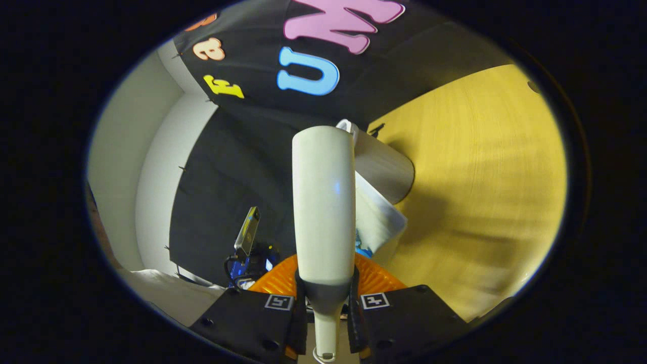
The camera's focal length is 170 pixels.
### Depth-wise, which is further back, the spot at pixel 230,139 or the spot at pixel 313,137? Tell me briefly.
The spot at pixel 230,139 is deeper.

### Depth-wise, which is further back, the white broom seen at 323,202 or the spot at pixel 223,167? Tell me briefly.
The spot at pixel 223,167 is deeper.

### Depth-wise, which is further back, the spot at pixel 356,290 or the spot at pixel 198,183? Tell me briefly.
The spot at pixel 198,183 is deeper.

### What is the distance between the camera and the spot at pixel 226,231 (cm)? Tell me briefly.
121.6 centimetres or so.

### distance from the spot at pixel 313,137 to the spot at pixel 223,167 (cm)? Tell me briefly.
It comes to 135.4 centimetres.

### Depth to the spot at pixel 218,136, please. [cm] Tell me briefly.
108.9 centimetres, roughly.

